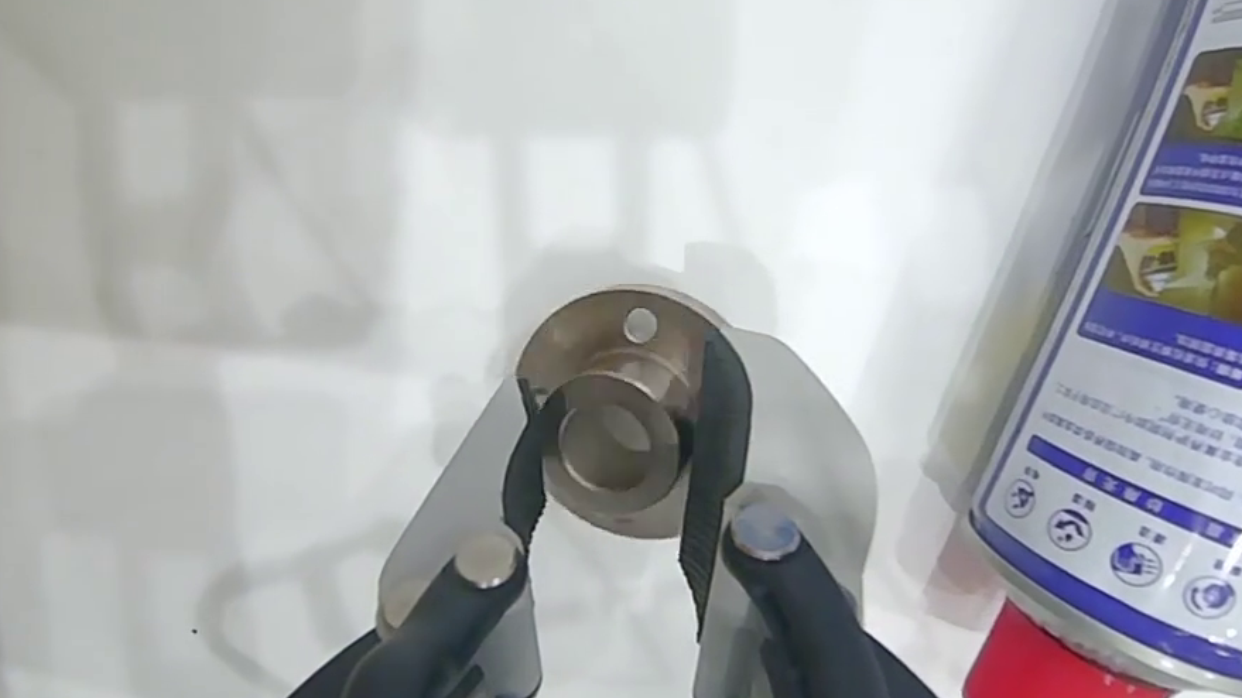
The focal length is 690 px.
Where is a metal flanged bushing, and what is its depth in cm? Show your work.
Pixel: (623, 353)
Edge pixels: (586, 520), (624, 289)
Apparent size = √((624 − 586)² + (520 − 289)²) = 234 px
Physical size ≈ 4.3 cm
Depth = focal length × physical size / apparent size = 690 × 4.3 / 234 = 12.7 cm
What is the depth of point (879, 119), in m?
0.150
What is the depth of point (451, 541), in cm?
9.3
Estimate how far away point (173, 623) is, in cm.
18.0
